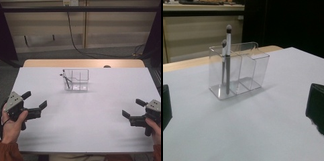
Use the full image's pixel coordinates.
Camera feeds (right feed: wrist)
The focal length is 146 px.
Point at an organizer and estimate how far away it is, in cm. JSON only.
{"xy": [243, 70], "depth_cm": 30.3}
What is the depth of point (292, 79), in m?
0.422
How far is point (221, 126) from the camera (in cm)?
25.3
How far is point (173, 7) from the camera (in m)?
1.284
